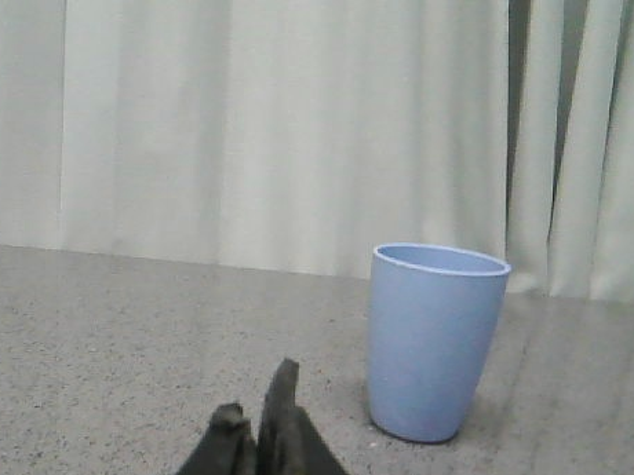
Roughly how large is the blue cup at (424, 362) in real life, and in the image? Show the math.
Real size: about 12.4 cm
Edge pixels: (412, 439), (444, 246)
Apparent size = sqrt((444 - 412)^2 + (439 - 246)^2) = 196 px
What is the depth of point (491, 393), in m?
0.492
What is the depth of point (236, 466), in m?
0.100
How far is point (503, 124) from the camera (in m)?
0.748
